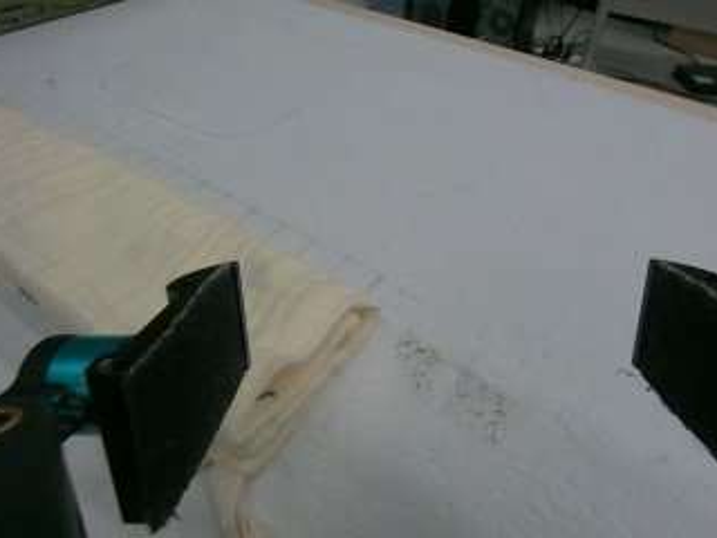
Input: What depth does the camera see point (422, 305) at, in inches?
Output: 8.1 inches
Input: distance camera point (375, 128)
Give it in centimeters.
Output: 30.8 centimeters
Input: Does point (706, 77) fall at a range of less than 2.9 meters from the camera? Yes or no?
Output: yes
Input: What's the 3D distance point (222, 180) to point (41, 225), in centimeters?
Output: 8.9 centimeters
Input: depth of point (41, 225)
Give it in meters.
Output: 0.208 meters
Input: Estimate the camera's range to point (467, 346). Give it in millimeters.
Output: 192 millimeters
